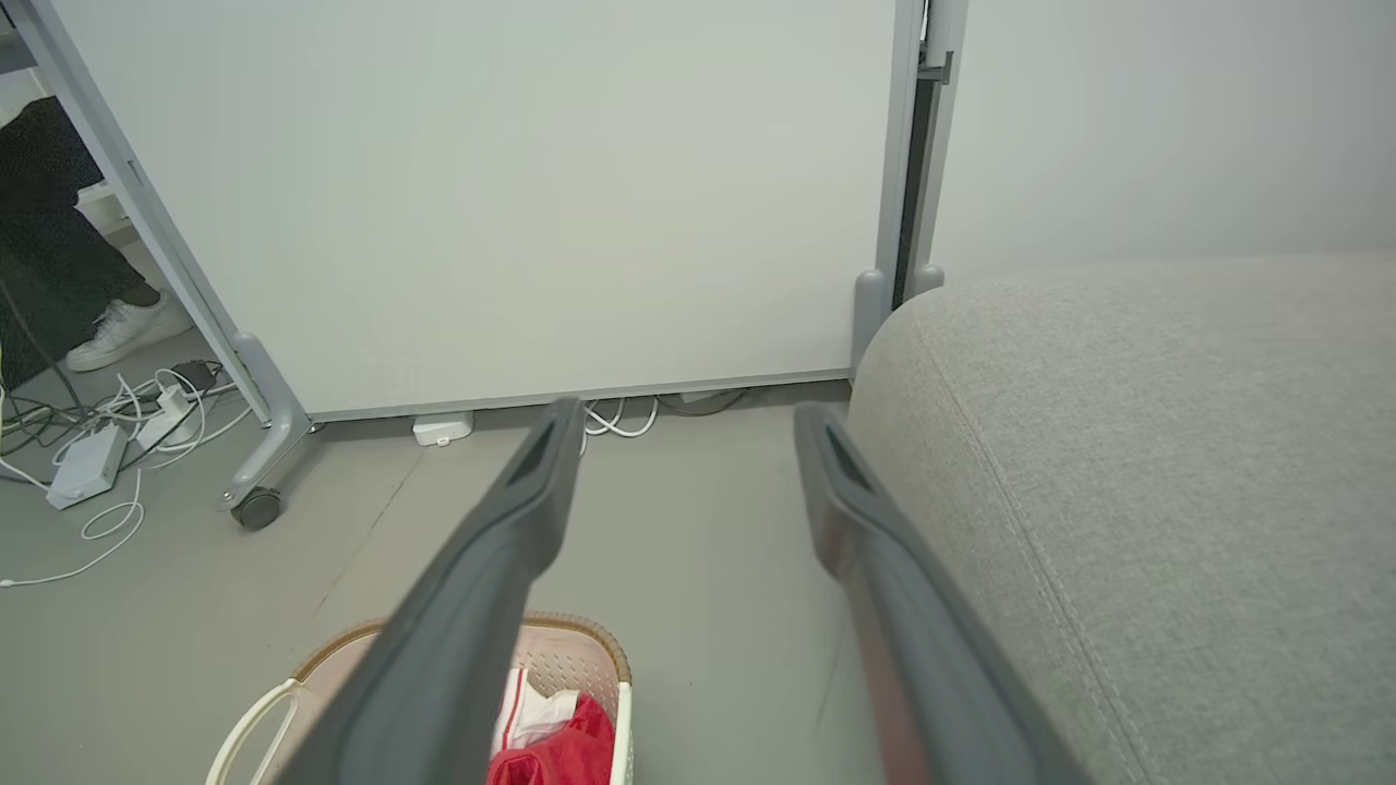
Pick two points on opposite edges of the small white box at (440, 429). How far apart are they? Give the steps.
True size ≈ 9.9 cm
Endpoints: (414, 432), (472, 427)
Apparent size = √((472 - 414)² + (432 - 427)²) = 58 px
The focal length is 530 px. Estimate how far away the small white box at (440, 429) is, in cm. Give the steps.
Depth = focal length · true size / apparent size = 530 · 9.9 / 58 = 90.5 cm
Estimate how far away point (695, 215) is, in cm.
70.4
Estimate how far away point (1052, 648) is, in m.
0.22
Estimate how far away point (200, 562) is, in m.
0.76
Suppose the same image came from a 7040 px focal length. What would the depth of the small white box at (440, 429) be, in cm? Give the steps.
Depth = focal length · true size / apparent size = 7040 · 9.9 / 58 = 1201.7 cm
